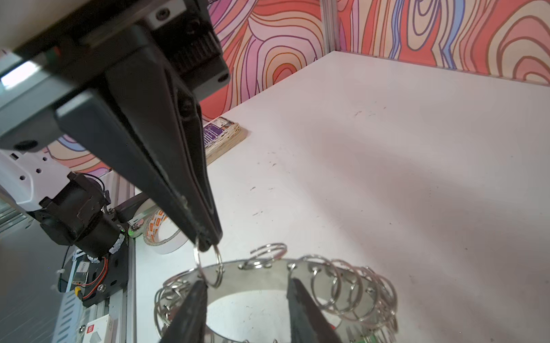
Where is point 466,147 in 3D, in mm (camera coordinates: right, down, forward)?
(281, -35, 380)

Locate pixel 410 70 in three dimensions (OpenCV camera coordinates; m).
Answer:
(0.310, -0.222, 0.570)

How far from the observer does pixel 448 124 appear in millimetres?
422

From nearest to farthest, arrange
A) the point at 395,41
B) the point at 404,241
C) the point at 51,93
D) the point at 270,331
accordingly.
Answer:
1. the point at 51,93
2. the point at 270,331
3. the point at 404,241
4. the point at 395,41

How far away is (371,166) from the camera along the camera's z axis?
0.394m

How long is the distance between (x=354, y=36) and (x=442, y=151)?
1.582 feet

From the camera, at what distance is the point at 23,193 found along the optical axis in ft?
0.860

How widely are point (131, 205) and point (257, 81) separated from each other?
19.82 inches

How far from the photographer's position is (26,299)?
35.7 centimetres

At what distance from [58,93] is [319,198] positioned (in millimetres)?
339

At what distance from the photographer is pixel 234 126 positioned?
0.530 meters

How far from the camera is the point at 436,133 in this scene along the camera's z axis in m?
0.414

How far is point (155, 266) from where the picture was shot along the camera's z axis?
35.1 cm

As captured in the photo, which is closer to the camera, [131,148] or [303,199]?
[131,148]

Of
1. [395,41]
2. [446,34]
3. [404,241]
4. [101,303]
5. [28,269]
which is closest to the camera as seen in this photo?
[404,241]

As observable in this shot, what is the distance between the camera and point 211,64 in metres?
0.130

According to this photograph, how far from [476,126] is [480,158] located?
72mm

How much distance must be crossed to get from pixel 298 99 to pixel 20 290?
2.286 feet

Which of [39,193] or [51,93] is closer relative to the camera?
[51,93]

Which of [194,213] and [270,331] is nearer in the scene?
[194,213]

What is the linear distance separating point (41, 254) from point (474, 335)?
2.273 ft

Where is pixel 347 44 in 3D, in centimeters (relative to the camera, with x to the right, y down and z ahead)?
(22.4, -38.1, 75.1)

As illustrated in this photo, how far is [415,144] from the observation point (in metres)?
0.407
